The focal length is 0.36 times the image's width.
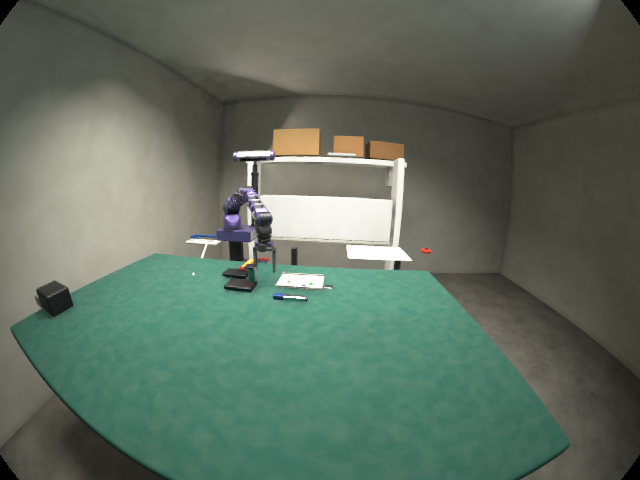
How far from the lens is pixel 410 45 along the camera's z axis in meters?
1.429

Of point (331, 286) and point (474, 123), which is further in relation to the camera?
point (474, 123)

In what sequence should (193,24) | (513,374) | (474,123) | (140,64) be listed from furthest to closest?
(474,123)
(140,64)
(193,24)
(513,374)

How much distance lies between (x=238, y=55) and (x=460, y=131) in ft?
10.360

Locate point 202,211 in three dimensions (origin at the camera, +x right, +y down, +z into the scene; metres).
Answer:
(-1.600, -0.388, 2.870)

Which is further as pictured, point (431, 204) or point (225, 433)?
point (431, 204)

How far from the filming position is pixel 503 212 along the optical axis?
3.020 metres

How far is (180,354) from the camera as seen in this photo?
1.794ft

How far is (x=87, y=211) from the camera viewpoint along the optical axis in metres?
1.093

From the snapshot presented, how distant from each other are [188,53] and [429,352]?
2808 mm

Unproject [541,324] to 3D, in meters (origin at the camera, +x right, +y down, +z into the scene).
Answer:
(2.477, 0.945, 1.624)

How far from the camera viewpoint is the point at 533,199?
239.5cm

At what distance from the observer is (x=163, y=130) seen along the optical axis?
1.847 metres

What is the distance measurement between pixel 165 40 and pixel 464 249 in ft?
15.062

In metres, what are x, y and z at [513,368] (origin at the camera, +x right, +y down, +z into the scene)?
(0.595, 0.395, 0.458)

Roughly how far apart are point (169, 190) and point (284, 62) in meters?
1.848

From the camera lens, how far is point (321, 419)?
399 millimetres

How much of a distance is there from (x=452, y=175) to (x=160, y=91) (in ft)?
12.766

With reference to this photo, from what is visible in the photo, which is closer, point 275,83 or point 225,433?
point 225,433

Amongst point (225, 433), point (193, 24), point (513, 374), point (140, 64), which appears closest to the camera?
point (225, 433)

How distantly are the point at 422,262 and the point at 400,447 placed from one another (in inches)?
130.85

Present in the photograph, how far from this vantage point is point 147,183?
1.764 meters

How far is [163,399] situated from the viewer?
374 millimetres
